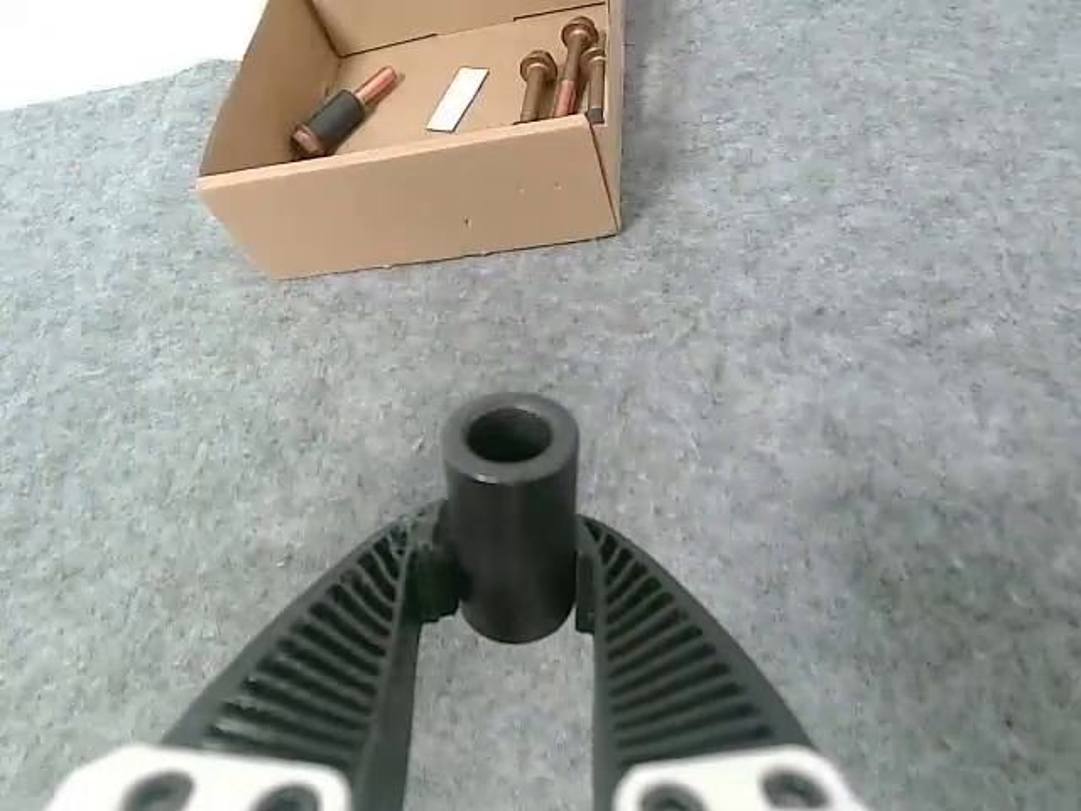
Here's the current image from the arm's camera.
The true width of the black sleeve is 22 millimetres.
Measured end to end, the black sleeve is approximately 43 millimetres.
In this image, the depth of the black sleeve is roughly 112 millimetres.
